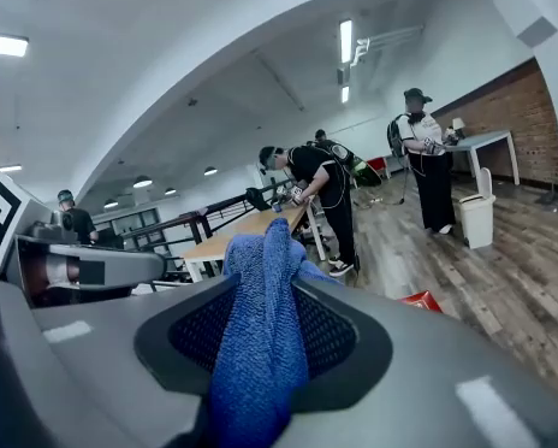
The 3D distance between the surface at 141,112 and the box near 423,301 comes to 2.37 meters.
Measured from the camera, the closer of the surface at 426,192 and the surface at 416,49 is the surface at 426,192.
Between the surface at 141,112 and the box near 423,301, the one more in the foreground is the box near 423,301.
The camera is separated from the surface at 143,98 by 1.24 meters.
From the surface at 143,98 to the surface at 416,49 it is 4.43 meters.
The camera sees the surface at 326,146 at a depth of 1.52 meters.
